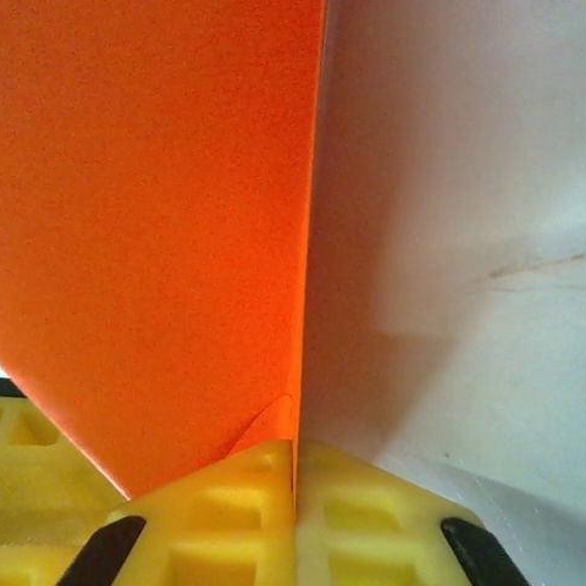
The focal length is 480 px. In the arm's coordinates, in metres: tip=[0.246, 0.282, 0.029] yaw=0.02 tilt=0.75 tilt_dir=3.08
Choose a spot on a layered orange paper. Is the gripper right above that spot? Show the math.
Layered orange paper: pixel (106, 155)
Going straight down, the gripper lands at: (349, 421)
Offset right in the image ≈ -0.035 m
Offset up in the image ≈ 0.057 m
Image right, in the arm's axes = (cos(yaw), sin(yaw)) = (cos(0.02), sin(0.02)) = (1.000, 0.020)
Image up, in the arm's axes = (-sin(yaw), cos(yaw)) = (-0.020, 1.000)
Move = offset right * image right + offset up * image up = -0.035 * (1.000, 0.020) + 0.057 * (-0.020, 1.000) = (-0.036, 0.056) m
Goal = tip + move = (0.246, 0.282) + (-0.036, 0.056) = (0.210, 0.338) m
Length of the move = sqrt((-0.036)^2 + 0.056^2) = 0.067 m
Lined up (within 0.02 m)? 0.067 >= 0.02, so no
